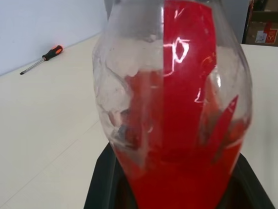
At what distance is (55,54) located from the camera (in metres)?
0.667

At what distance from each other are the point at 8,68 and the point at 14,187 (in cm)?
44.5

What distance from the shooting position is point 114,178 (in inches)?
2.45

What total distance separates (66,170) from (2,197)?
0.078m

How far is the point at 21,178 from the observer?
27.1 centimetres

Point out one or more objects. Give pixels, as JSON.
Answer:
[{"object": "drink", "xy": [186, 179]}]

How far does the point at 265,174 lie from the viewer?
0.231 meters

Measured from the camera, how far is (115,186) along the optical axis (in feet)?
0.201

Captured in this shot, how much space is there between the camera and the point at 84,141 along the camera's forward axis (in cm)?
31.3

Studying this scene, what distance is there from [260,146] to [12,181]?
33.6 cm

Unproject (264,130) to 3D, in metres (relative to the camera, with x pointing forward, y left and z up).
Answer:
(0.284, -0.184, -0.038)

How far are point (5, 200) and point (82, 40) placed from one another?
66.2 centimetres

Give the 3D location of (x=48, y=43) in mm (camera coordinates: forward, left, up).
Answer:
(676, 306, 205)

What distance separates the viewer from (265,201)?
59mm

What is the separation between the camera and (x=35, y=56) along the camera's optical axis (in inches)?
25.43
